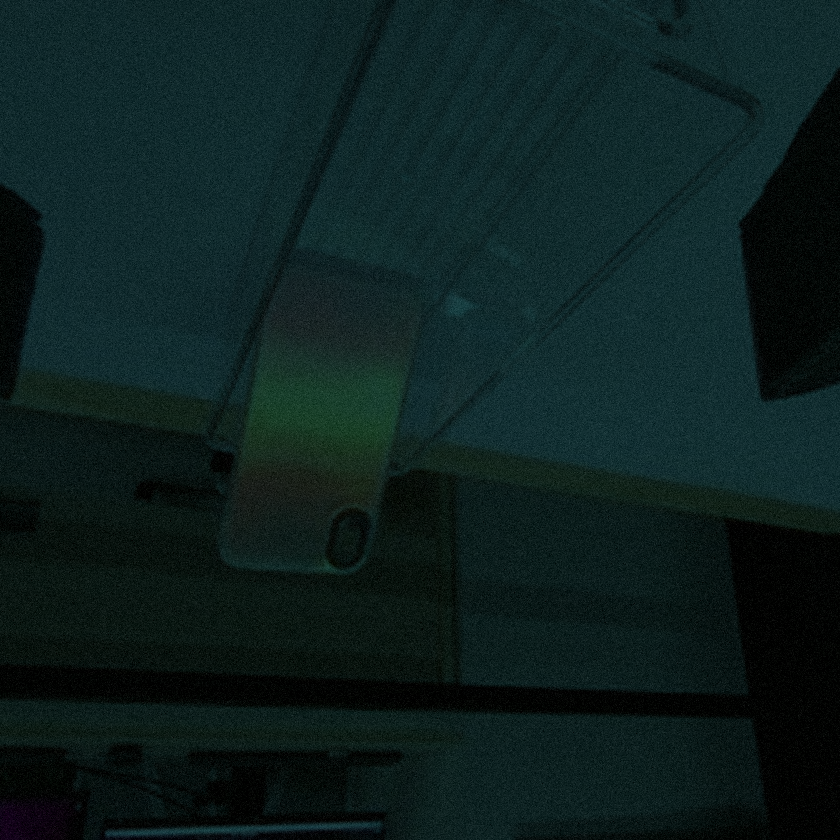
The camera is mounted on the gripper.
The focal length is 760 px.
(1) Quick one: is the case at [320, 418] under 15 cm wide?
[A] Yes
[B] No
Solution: A
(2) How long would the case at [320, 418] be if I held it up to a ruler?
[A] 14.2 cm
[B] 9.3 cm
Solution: A
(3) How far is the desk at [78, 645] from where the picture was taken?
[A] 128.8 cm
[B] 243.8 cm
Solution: A
